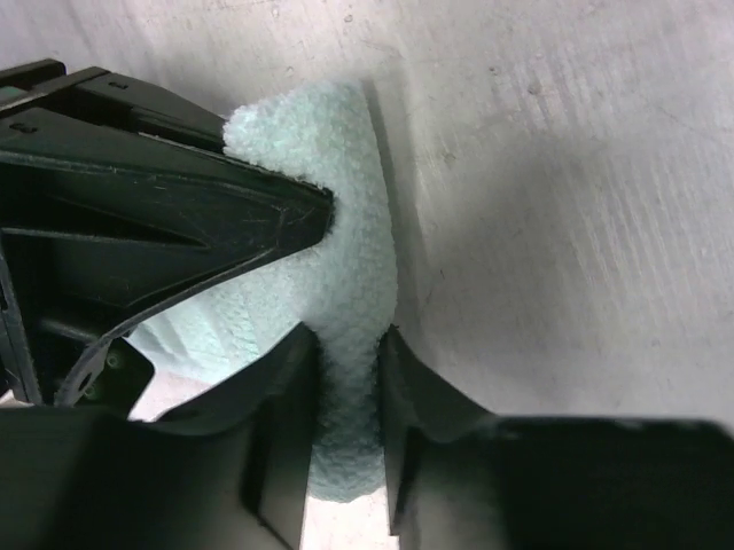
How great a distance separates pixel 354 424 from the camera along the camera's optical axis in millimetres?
133

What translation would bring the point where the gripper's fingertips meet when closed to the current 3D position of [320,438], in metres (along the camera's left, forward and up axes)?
(0.008, -0.015, -0.030)

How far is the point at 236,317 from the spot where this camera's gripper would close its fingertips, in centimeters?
5.2

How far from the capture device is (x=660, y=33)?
0.093 m

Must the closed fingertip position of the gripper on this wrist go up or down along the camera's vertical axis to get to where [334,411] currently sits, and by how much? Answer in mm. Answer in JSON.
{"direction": "down", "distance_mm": 21}

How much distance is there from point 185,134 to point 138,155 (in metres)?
0.022

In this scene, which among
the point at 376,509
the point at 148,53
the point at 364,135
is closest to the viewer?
the point at 364,135

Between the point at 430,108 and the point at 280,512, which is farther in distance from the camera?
the point at 430,108

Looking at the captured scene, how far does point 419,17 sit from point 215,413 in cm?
10.7

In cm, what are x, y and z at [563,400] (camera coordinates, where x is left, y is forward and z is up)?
(-6.0, 13.5, -3.6)

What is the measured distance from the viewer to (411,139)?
130mm

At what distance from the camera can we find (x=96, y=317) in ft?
0.438

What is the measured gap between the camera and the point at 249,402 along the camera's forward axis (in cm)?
8.1

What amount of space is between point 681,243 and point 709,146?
22mm

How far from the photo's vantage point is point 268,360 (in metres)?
0.104

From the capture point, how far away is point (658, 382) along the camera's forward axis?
0.119 metres

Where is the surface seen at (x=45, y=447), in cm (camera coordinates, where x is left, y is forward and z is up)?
(2.3, 3.2, -1.2)

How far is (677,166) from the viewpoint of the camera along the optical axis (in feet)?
0.327

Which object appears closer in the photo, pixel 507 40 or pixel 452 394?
pixel 452 394

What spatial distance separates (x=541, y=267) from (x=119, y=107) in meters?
0.127

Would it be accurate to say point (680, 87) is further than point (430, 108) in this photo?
No

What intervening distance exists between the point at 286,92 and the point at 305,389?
9.6 centimetres

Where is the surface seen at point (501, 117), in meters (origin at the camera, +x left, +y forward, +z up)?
(-0.035, 0.115, 0.042)

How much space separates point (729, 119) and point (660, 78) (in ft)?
0.053

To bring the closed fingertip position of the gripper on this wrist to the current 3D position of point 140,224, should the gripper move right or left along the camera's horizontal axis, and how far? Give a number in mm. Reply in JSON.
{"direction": "left", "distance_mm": 54}

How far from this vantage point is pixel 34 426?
33 millimetres

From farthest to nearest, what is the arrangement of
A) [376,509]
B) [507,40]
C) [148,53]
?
[376,509] → [148,53] → [507,40]
